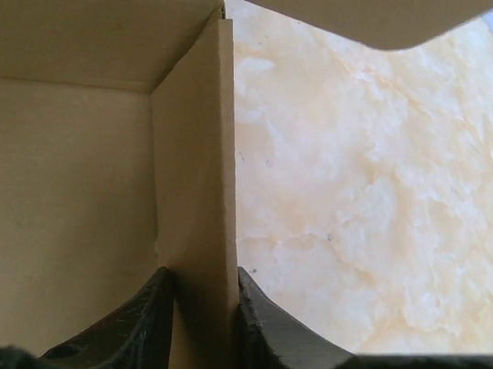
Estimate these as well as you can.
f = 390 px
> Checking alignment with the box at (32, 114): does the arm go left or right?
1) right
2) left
2
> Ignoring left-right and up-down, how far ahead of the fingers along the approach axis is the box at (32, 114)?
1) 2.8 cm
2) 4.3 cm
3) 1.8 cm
2
